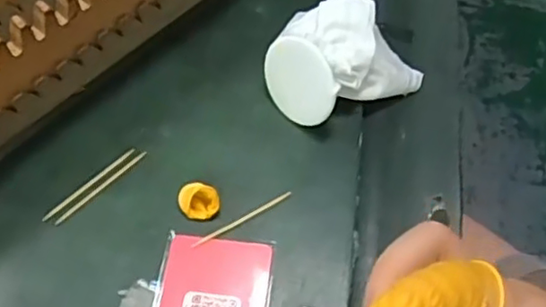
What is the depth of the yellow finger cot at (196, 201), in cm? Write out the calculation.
Endpoints: (177, 201), (220, 201)
Actual size: about 2.3 cm
Size in the image = 220 - 177 = 43 px
Focal length: about 630 px
Distance from the camera = focal length * actual size / size in the image = 630 * 2.3 / 43 = 33.7 cm
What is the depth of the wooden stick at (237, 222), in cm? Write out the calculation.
Endpoints: (194, 245), (291, 195)
Actual size: about 5.9 cm
Size in the image = sqrt((291 - 194)^2 + (245 - 195)^2) = 109 px
Distance from the camera = focal length * actual size / size in the image = 630 * 5.9 / 109 = 34.1 cm
